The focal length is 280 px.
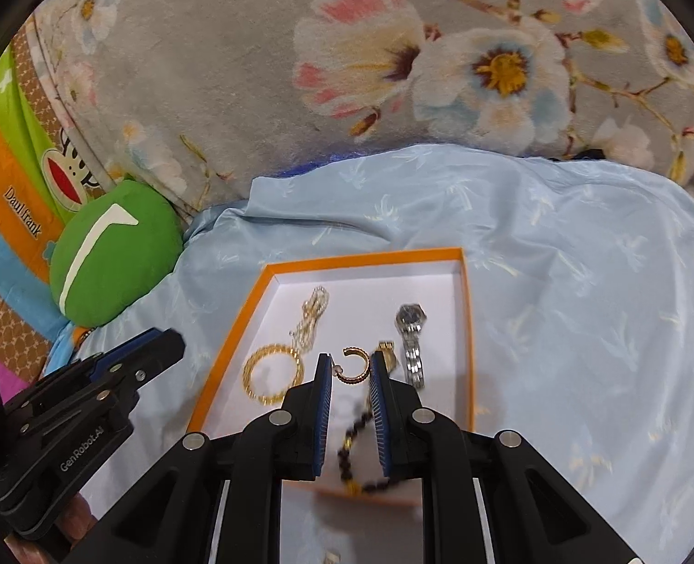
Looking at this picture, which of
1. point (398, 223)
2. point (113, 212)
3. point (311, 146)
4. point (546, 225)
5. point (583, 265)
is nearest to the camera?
point (583, 265)

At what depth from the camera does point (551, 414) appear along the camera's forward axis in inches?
5.52

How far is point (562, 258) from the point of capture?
0.21 metres

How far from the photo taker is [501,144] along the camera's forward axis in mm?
313

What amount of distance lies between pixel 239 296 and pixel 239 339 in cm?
8.9

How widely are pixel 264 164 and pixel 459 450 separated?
0.46 meters

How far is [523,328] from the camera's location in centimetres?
19.1

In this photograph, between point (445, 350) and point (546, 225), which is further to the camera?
point (546, 225)

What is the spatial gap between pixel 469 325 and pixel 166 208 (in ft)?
1.91

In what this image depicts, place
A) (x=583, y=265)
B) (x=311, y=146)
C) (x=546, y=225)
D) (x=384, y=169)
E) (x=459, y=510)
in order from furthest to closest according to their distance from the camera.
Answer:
(x=311, y=146) > (x=384, y=169) > (x=546, y=225) > (x=583, y=265) > (x=459, y=510)

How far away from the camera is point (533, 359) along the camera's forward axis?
0.563 ft

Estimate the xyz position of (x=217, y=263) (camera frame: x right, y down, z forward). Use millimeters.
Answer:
(-193, -29, 395)

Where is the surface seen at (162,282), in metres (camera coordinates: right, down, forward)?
(-0.314, -0.001, 0.413)

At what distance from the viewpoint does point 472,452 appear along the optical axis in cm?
6.4

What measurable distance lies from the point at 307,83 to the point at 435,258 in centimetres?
27.4

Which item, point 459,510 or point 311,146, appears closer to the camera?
point 459,510

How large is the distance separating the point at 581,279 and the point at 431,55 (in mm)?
288

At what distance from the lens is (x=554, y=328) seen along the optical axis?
17.8cm

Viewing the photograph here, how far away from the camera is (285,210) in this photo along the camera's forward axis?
375mm

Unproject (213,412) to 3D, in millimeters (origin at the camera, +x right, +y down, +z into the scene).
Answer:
(-117, 112, 210)

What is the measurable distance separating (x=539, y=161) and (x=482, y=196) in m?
0.13

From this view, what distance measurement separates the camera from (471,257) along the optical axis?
26.0 centimetres
